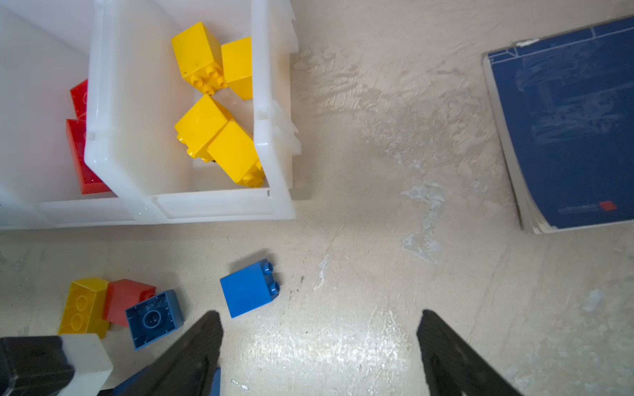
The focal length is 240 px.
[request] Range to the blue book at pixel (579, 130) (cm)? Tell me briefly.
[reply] Close to 15.8 centimeters.
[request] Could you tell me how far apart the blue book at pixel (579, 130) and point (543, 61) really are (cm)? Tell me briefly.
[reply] It comes to 5.3 centimeters.
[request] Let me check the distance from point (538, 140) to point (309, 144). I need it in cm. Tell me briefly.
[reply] Estimated: 16.9 centimeters.
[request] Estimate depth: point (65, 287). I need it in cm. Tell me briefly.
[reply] The depth is 25.8 centimeters.
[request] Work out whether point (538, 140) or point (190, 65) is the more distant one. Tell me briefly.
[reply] Point (190, 65) is the farther one.
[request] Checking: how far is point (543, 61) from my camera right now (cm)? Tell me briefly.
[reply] 16.8 centimeters, roughly.
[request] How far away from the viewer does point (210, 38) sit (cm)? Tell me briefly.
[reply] Approximately 20.6 centimeters.
